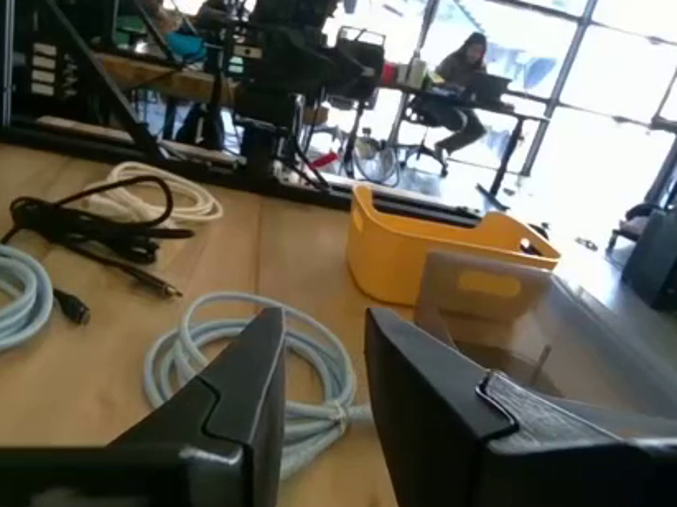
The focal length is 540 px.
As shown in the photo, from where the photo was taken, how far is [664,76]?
4.01m

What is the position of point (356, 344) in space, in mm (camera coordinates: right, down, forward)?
(14, 75, 448)

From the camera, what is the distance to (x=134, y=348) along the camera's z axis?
0.36 m

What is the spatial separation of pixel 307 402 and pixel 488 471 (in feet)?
1.02

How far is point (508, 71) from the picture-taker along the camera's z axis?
13.443 ft

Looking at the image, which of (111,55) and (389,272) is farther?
(111,55)

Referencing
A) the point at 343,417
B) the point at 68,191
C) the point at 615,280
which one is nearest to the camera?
the point at 343,417

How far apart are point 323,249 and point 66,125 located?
0.45 m

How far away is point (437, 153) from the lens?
13.210ft

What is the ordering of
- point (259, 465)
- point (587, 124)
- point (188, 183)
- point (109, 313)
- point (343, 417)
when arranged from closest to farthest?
1. point (259, 465)
2. point (343, 417)
3. point (109, 313)
4. point (188, 183)
5. point (587, 124)

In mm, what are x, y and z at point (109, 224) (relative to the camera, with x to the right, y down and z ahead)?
(-219, -28, 494)

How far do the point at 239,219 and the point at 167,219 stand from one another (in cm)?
11.1

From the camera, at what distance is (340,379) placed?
386 mm

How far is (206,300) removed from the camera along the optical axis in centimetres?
42.5

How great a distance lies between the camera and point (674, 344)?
282.2 cm

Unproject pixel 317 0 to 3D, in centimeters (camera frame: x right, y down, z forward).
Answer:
(-2.3, -26.8, 56.5)

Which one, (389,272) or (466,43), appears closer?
(389,272)

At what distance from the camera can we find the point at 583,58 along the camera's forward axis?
4.04m

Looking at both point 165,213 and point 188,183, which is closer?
point 165,213

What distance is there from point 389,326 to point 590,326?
39.8cm

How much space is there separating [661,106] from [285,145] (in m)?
4.04

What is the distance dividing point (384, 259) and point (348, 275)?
71mm

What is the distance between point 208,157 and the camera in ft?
2.55
